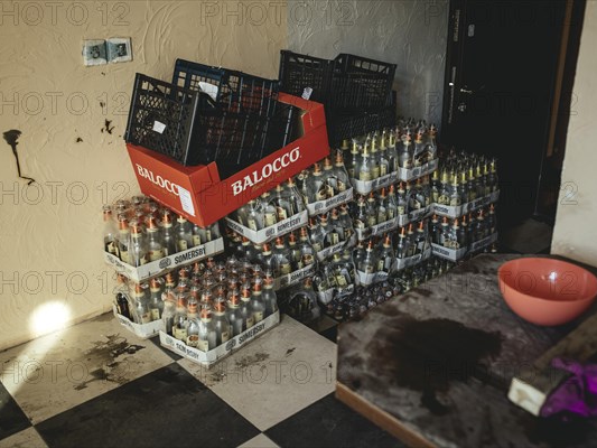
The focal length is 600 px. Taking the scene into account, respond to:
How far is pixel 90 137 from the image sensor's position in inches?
119

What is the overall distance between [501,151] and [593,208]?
8.63ft

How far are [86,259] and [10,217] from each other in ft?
1.48

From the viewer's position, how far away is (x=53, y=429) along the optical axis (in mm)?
2438

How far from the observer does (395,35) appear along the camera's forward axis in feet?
14.1

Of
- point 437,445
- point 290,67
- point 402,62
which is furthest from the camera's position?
point 402,62

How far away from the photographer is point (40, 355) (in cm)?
295

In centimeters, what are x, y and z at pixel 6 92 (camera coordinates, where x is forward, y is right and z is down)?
(272, -131, -59)

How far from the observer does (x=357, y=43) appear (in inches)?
160

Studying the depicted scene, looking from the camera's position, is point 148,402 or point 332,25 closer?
point 148,402

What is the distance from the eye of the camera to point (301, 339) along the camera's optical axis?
2975 mm

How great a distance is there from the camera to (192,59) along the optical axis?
3.22 metres

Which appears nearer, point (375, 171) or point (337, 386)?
point (337, 386)

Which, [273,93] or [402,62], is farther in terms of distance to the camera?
[402,62]

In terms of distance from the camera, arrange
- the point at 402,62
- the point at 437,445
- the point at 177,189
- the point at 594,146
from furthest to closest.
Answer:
the point at 402,62 → the point at 177,189 → the point at 594,146 → the point at 437,445

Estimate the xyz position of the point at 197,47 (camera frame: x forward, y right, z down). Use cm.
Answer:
(322, -54, -95)

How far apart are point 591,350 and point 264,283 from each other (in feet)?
5.66

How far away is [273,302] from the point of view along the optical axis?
3013mm

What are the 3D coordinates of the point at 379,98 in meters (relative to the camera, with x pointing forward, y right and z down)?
(3.50, 0.47, -0.74)

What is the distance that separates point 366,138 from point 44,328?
2011 mm

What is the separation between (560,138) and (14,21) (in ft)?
15.0

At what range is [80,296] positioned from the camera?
126 inches

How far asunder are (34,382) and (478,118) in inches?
139
